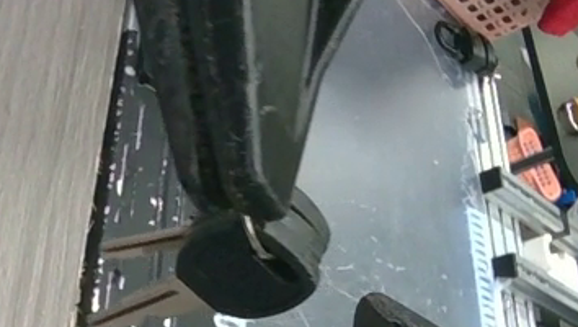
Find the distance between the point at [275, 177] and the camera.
approximately 9.9 centimetres
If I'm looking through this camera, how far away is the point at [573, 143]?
approximately 126.3 centimetres
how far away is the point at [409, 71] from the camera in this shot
approximately 85.8 centimetres
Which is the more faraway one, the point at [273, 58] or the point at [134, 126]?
the point at [134, 126]
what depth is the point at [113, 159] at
approximately 47.3 centimetres
